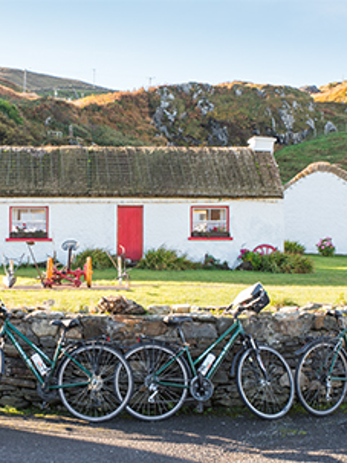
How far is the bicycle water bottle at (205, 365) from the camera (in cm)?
532.4
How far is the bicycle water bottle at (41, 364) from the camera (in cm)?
531.2
